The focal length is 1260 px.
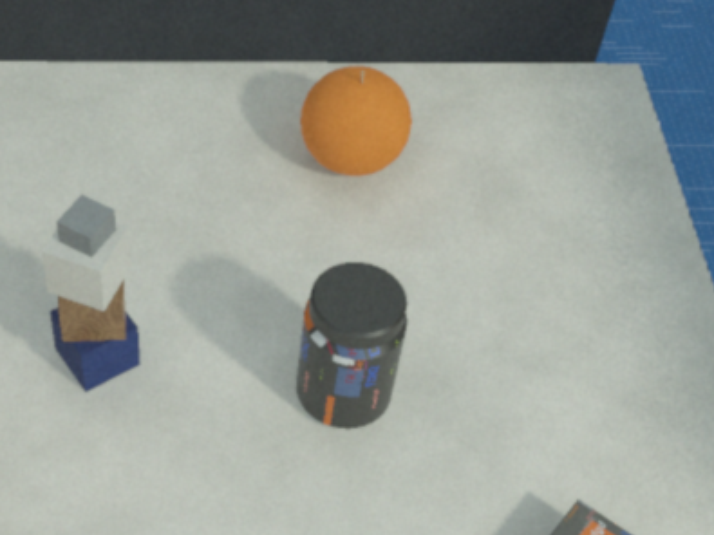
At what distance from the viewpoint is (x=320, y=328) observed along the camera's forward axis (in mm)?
727

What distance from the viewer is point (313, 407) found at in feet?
2.566

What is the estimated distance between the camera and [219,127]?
955 millimetres

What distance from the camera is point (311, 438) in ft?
2.583

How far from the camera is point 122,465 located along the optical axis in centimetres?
76.0

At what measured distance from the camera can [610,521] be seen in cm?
73.9

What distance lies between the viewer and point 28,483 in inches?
29.33

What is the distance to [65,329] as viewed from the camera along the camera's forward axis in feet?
2.477

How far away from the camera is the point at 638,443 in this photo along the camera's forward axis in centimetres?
81.1
